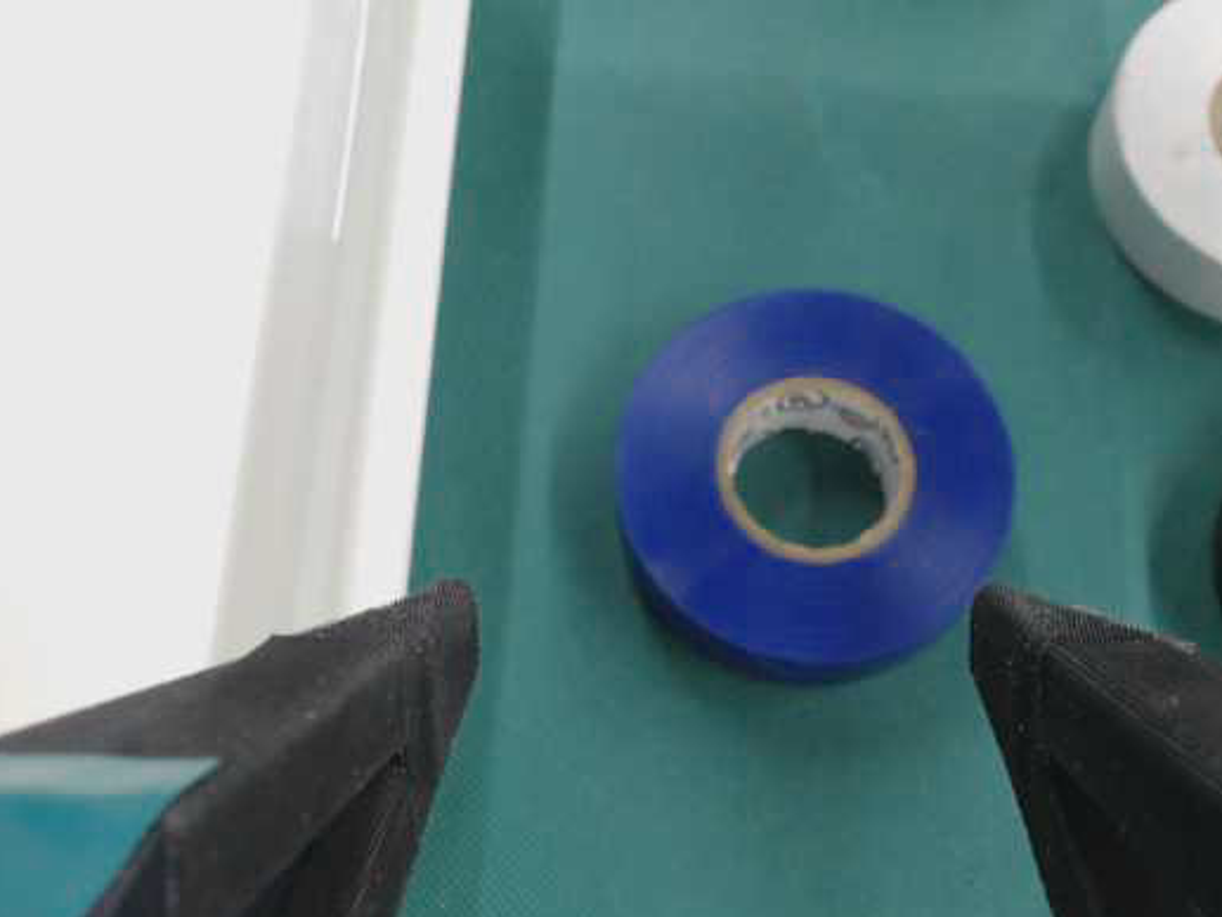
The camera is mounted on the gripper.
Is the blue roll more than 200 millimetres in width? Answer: nope
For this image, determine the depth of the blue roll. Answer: 284 millimetres
